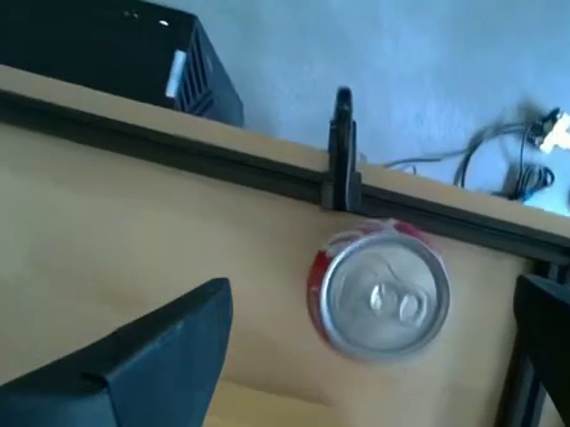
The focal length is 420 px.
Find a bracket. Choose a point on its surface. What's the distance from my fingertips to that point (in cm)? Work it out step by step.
Where the fingertips would meet: at (377, 303), depth ≈ 10.9 cm
Bracket: at (342, 179), depth ≈ 27.6 cm
Ahead = object depth - fingertip depth = 27.6 - 10.9 = 16.7 cm
Right of the fingertips ≈ -0.7 cm
Down from the fingertips ≈ -5.4 cm
Total distance = √(ahead² + right² + down²) = √(16.7² + (-0.7)² + (-5.4)²) = 17.6 cm
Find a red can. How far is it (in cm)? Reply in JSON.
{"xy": [377, 281], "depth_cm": 18.4}
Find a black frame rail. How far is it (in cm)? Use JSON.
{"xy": [568, 259], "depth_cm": 28.9}
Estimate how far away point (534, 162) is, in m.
1.312
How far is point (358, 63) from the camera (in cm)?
128.8
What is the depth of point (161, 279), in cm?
29.5
